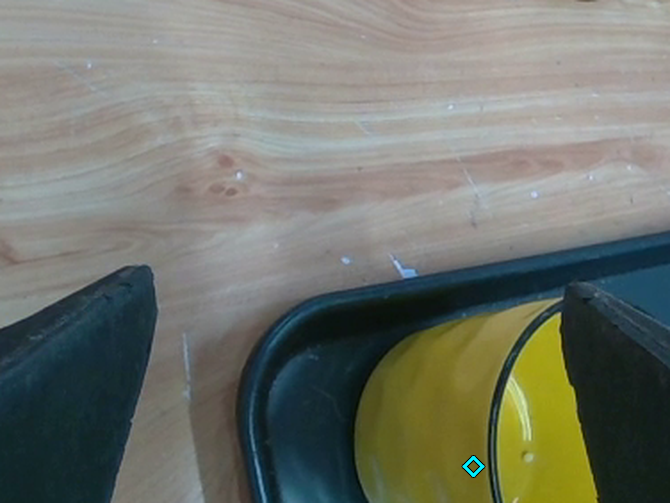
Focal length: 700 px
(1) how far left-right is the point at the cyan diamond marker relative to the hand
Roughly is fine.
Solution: 31 millimeters right
